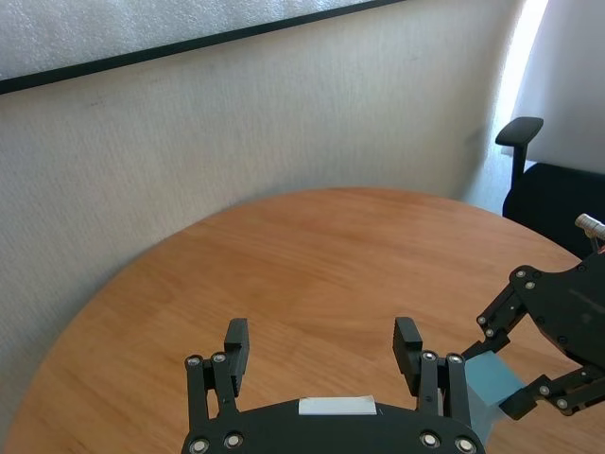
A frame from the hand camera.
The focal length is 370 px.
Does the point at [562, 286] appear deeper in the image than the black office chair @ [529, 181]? No
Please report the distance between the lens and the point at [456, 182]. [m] 1.20
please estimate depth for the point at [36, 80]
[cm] 36
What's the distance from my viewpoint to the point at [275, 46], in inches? 22
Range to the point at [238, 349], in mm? 156
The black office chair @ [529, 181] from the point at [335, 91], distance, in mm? 863
